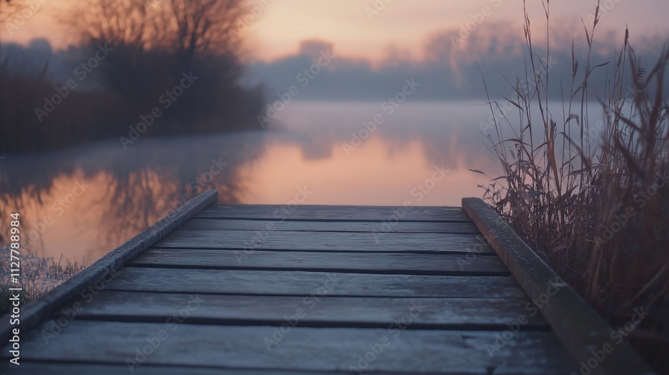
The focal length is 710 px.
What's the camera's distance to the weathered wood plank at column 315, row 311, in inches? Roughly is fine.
About 69 in.
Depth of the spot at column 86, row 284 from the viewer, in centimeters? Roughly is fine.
That's 186 cm.
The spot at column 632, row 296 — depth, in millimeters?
It's 1729 mm away.
